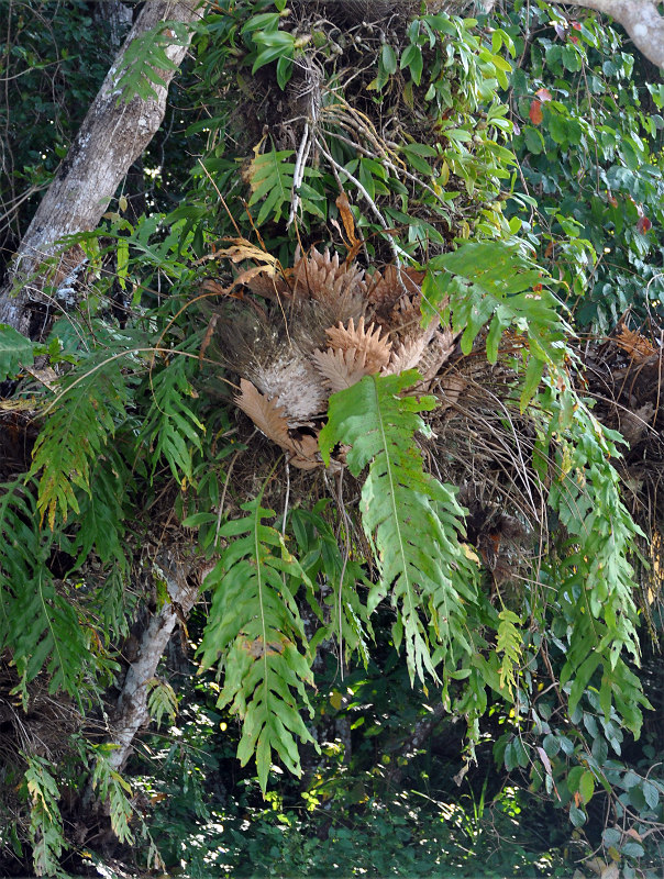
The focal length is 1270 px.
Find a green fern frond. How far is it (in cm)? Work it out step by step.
Pixel: (406, 518)
Opposite edges: (366, 377), (436, 678)
Apparent span = sqrt((436 - 366)^2 + (678 - 377)^2) = 309 px
Real span ≈ 64.1 cm
Depth = focal length * real span / apparent span = 1270 * 64.1 / 309 = 263.5 cm
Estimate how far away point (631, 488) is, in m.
3.640
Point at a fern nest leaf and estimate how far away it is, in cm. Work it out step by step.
Pixel: (362, 343)
Opposite edges: (331, 326), (389, 357)
Apparent span = sqrt((389 - 331)^2 + (357 - 326)^2) = 66 px
Real span ≈ 14.3 cm
Depth = focal length * real span / apparent span = 1270 * 14.3 / 66 = 275.2 cm
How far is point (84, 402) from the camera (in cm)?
297.6
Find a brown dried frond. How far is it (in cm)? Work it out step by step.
Pixel: (277, 426)
Opposite edges: (240, 380), (317, 466)
Apparent span = sqrt((317 - 240)^2 + (466 - 380)^2) = 115 px
Real span ≈ 26.1 cm
Depth = focal length * real span / apparent span = 1270 * 26.1 / 115 = 288.2 cm
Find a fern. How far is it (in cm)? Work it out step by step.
Pixel: (594, 563)
Opposite edges: (571, 391), (637, 734)
Apparent span = sqrt((637 - 571)^2 + (734 - 391)^2) = 349 px
Real span ≈ 85.6 cm
Depth = focal length * real span / apparent span = 1270 * 85.6 / 349 = 311.5 cm
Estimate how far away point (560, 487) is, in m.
3.206
